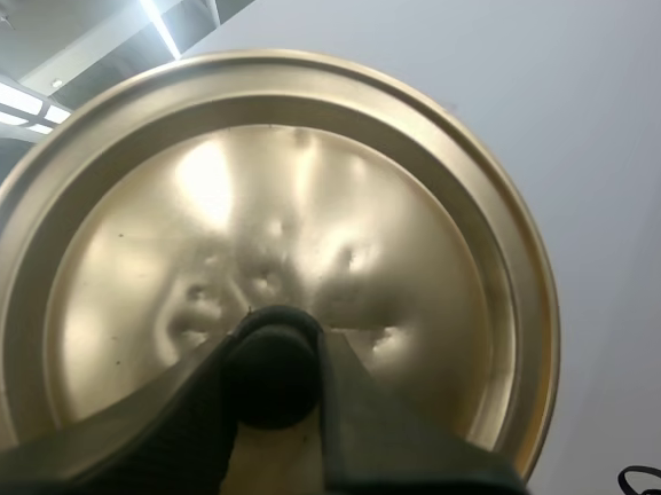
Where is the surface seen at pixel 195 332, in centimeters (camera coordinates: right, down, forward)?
(-4.7, 3.0, 15.6)

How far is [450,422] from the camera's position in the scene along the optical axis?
0.160 meters

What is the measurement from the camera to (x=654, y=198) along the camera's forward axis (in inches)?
18.77

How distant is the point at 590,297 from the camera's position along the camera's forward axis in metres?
0.483

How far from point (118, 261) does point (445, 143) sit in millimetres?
124

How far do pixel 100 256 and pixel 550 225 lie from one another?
0.434 metres

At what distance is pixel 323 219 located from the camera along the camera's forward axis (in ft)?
0.538

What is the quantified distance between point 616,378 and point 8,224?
1.920ft

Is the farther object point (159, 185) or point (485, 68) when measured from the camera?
point (485, 68)

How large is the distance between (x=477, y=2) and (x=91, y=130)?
387 millimetres

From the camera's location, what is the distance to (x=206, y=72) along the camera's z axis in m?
0.157

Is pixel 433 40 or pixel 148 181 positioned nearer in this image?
pixel 148 181

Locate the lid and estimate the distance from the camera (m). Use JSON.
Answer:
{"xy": [300, 205], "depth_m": 0.164}

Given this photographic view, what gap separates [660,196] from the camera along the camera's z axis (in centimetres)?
47.8

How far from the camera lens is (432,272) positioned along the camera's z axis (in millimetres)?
164

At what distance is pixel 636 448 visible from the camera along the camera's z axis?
524 mm

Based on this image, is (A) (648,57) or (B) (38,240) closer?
(B) (38,240)

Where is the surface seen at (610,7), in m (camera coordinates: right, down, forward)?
(0.275, -0.236, 0.434)
